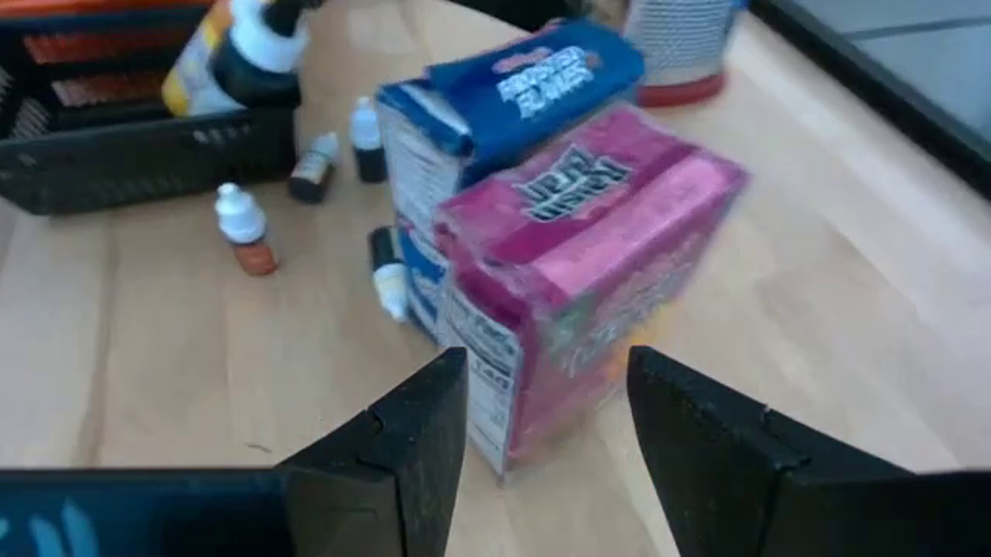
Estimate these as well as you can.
<question>How far is the pink carton @ (589, 246) from where the fingertips are?</question>
<answer>Estimated at 0.028 m.</answer>
